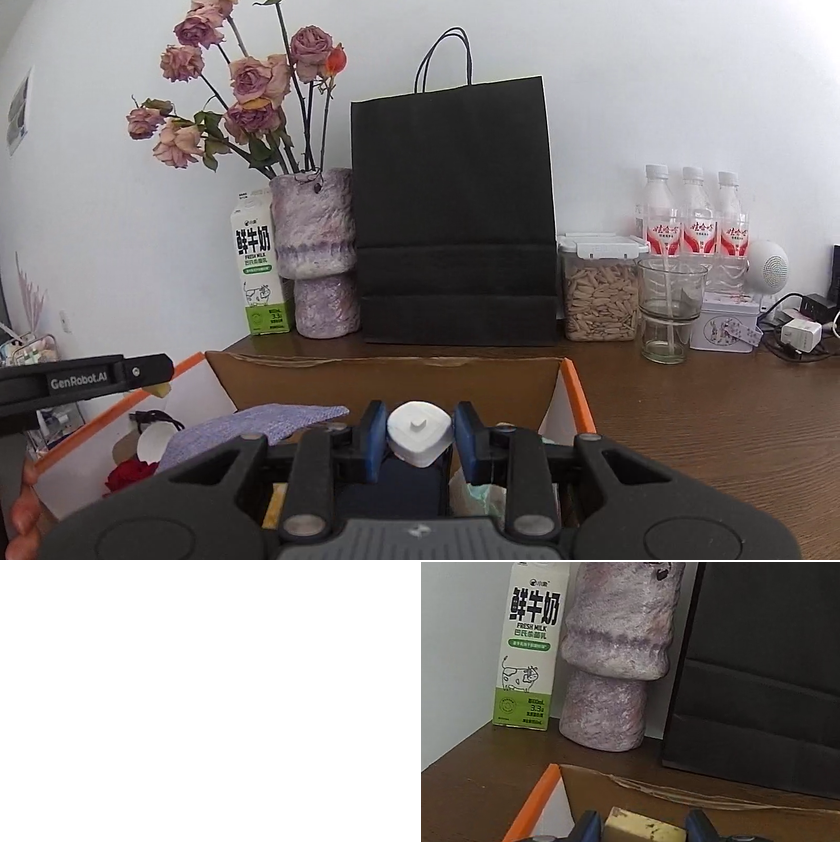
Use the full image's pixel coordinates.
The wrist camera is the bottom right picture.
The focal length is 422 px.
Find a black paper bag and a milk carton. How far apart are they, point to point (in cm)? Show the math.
Black paper bag: pixel (789, 654), depth ≈ 45.7 cm
Milk carton: pixel (530, 643), depth ≈ 49.1 cm
Gap across the image ≈ 30.3 cm
Depth gap = 49.1 - 45.7 = 3.4 cm
Straight-line distance = √(gap across the image² + depth gap²) = √(30.3² + 3.4²) = 30.5 cm
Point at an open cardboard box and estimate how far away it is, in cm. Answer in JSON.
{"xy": [760, 819], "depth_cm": 27.7}
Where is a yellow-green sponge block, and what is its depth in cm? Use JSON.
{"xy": [644, 837], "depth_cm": 14.4}
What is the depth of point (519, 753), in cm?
44.9
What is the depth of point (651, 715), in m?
0.56
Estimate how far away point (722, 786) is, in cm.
47.0
